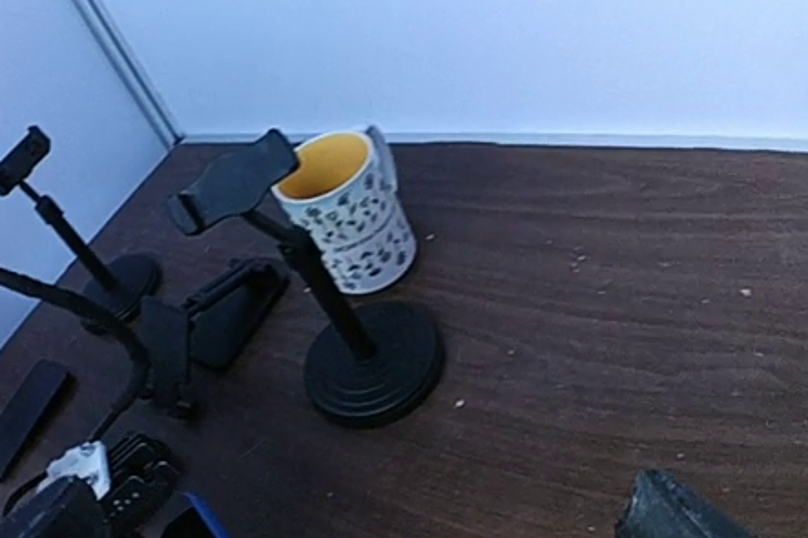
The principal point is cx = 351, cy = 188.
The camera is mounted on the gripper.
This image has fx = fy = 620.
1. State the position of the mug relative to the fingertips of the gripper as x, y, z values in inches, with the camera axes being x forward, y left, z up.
(14.6, 0.4, 2.1)
